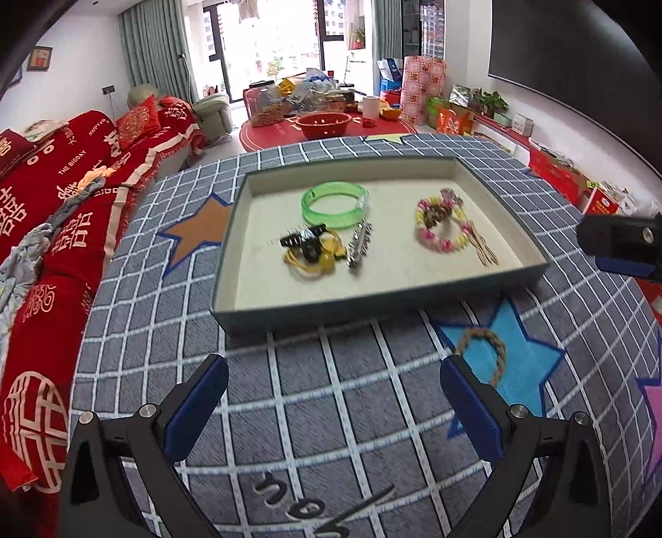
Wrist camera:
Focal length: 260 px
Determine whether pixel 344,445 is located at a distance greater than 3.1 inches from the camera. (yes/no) Yes.
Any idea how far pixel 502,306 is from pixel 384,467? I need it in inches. 6.3 inches.
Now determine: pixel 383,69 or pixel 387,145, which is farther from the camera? Pixel 383,69.
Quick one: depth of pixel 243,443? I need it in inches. 5.2 inches.
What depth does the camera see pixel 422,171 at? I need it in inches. 12.2 inches.
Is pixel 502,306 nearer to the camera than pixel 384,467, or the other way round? Pixel 384,467.
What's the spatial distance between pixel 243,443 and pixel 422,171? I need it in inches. 14.0 inches.
